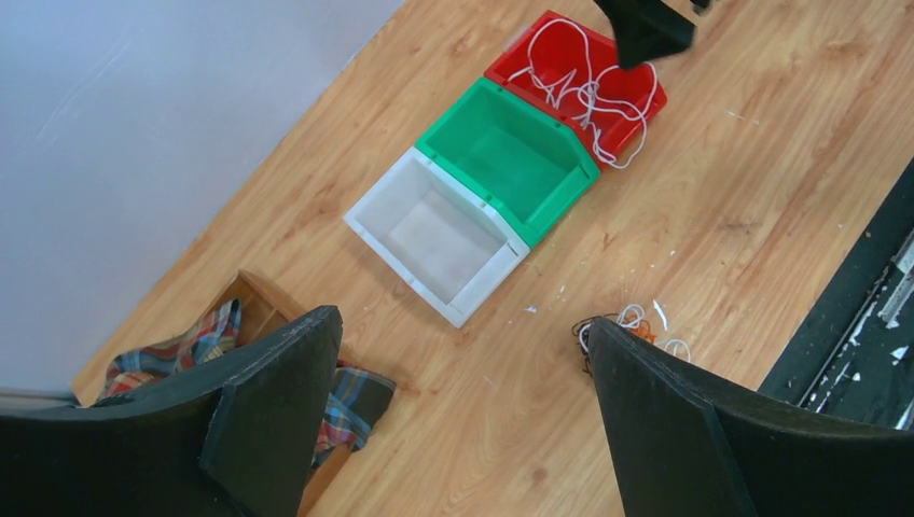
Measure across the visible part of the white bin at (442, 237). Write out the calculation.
Actual size ≈ 18.5 cm
Edges: (381, 179), (494, 288)
Size in the image = √((494 − 381)² + (288 − 179)²) = 157 px
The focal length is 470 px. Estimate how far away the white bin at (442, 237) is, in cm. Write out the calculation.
Depth = focal length × actual size ÷ size in the image = 470 × 18.5 ÷ 157 = 55.4 cm
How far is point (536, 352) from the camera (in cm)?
51.2
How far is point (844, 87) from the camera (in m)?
0.521
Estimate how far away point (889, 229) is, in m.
0.464
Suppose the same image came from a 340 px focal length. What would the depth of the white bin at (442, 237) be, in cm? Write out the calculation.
Depth = focal length × actual size ÷ size in the image = 340 × 18.5 ÷ 157 = 40.1 cm
